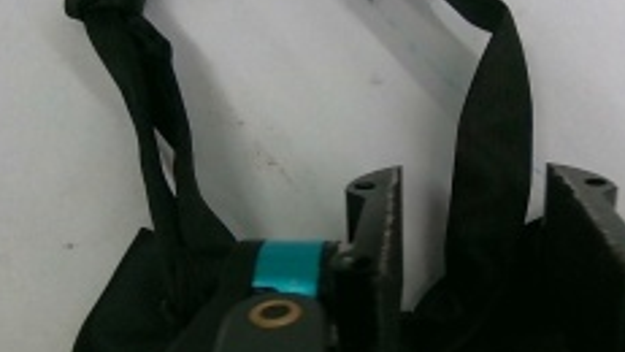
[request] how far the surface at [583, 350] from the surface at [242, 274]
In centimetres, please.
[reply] 4.6 cm
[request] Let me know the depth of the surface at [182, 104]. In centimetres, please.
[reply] 12.7 cm
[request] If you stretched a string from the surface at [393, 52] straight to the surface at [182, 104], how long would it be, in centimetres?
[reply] 4.5 cm
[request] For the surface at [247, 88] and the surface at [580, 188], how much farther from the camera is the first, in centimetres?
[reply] 4.7 cm
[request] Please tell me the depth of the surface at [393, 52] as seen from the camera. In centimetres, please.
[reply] 12.4 cm
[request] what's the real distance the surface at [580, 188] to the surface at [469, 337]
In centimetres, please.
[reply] 2.9 cm
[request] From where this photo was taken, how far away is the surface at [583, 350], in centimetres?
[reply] 7.4 cm
